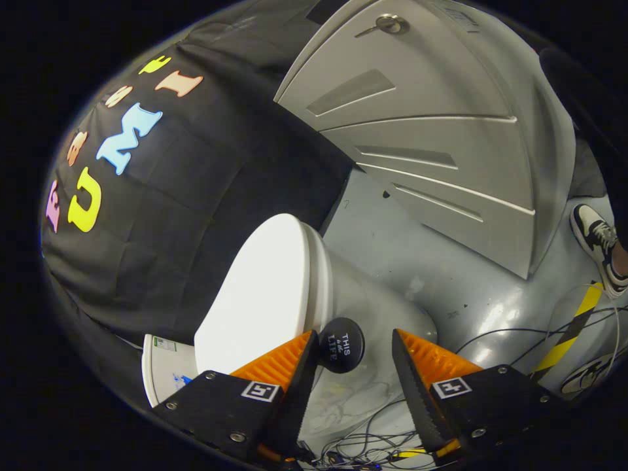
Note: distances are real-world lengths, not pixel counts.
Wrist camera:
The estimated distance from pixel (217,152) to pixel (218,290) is 78 cm.
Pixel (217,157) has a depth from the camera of 86 cm.
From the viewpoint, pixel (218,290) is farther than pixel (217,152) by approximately 15 cm.
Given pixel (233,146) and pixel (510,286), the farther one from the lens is pixel (233,146).
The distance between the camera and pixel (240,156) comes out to 93 cm.
